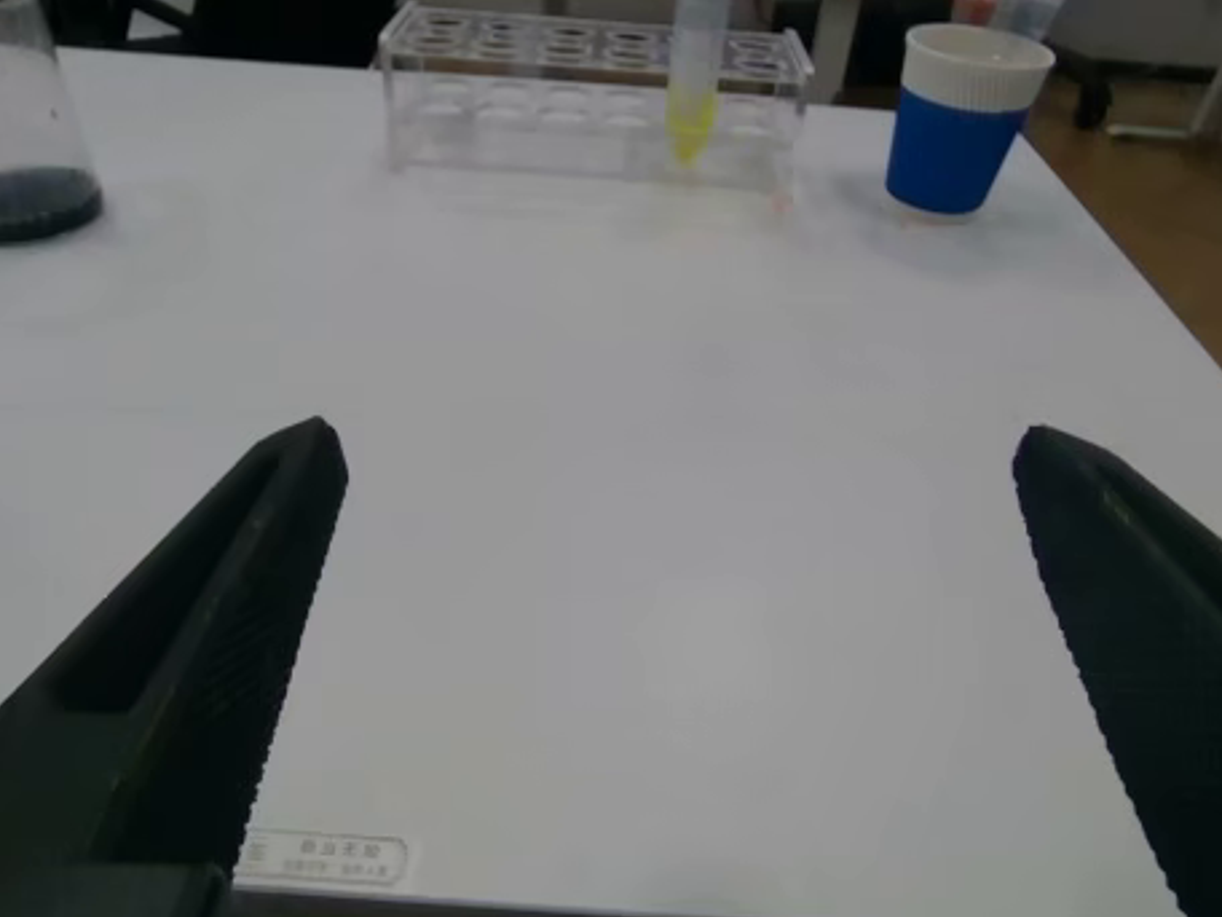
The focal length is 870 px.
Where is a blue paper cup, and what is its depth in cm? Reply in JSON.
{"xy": [976, 68], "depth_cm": 44.0}
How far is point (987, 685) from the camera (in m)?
0.271
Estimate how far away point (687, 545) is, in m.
0.306
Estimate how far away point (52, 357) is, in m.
0.362
